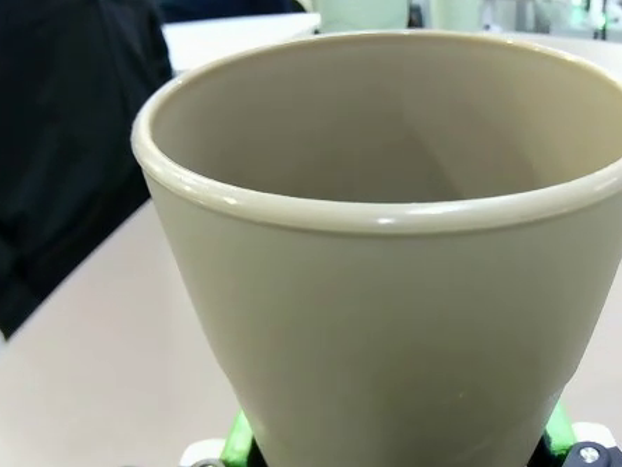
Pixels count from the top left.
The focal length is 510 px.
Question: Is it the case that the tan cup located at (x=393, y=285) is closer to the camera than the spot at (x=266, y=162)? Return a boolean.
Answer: true

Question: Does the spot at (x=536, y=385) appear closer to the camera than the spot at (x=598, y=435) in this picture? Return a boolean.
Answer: true

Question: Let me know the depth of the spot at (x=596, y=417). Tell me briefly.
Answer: Roughly 192 millimeters.

